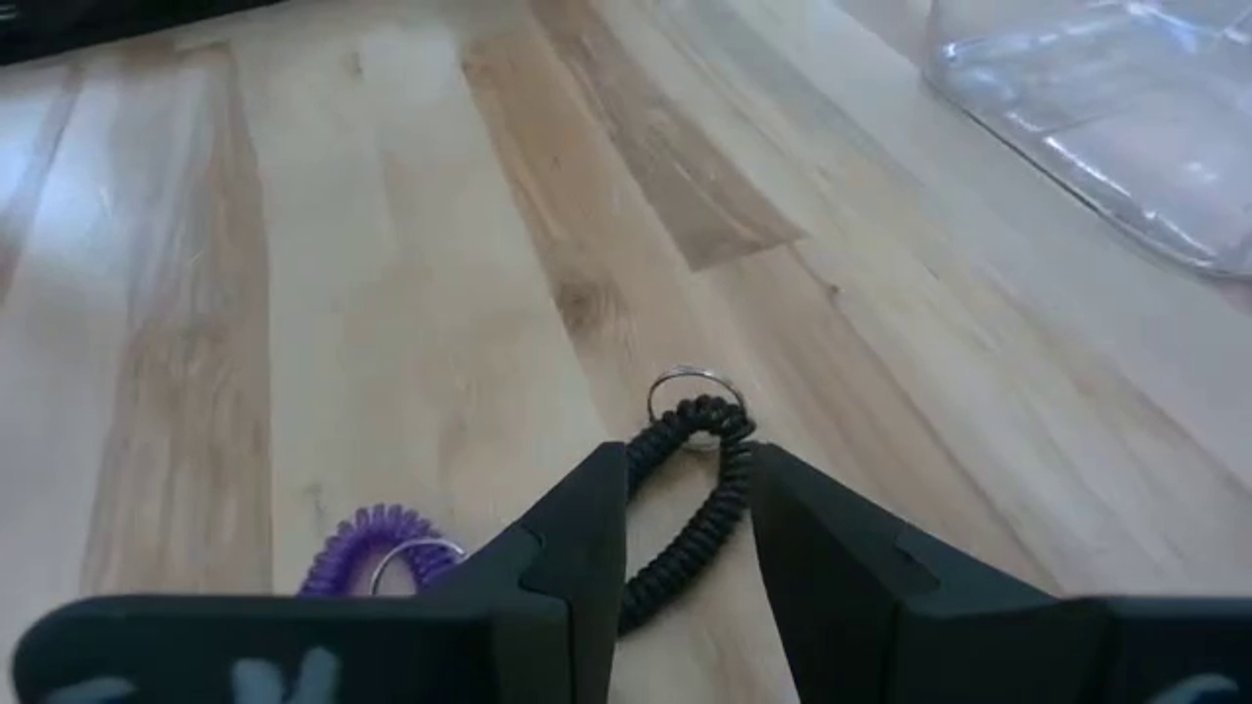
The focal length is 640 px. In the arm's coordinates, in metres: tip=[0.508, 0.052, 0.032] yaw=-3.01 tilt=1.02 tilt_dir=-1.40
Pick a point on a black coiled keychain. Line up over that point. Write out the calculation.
Black coiled keychain: at (703, 480)
Spot straight below the gripper: (690, 545)
Error right in the image ~ 0.005 m
Error up in the image ~ 0.020 m
Image right, in the arm's axes = (cos(yaw), sin(yaw)) = (cos(-3.01), sin(-3.01)) = (-0.991, -0.131)
Image up, in the arm's axes = (-sin(yaw), cos(yaw)) = (0.131, -0.991)
Move = error right * image right + error up * image up = 0.005 * (-0.991, -0.131) + 0.020 * (0.131, -0.991) = (-0.002, -0.020) m
New position = tip + move = (0.508, 0.052) + (-0.002, -0.020) = (0.506, 0.032) m
Distance to move = sqrt((-0.002)**2 + (-0.020)**2) = 0.02010 m
Already lined up (within 0.02 m)? 0.02010 >= 0.02, so no
